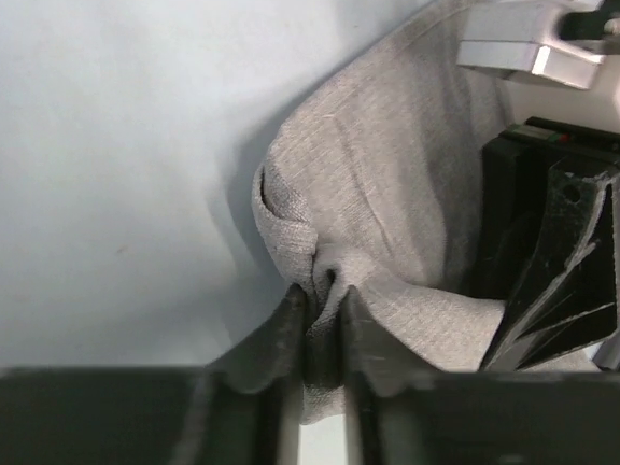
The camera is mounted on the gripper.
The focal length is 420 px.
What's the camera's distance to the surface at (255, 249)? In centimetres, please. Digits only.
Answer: 14.7
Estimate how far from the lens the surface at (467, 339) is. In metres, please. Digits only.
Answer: 0.166
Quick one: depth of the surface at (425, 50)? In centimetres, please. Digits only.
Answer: 19.1
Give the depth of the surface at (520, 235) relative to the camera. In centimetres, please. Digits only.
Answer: 19.4
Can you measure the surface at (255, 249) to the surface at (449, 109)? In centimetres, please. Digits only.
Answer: 12.5
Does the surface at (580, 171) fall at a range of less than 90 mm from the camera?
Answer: No
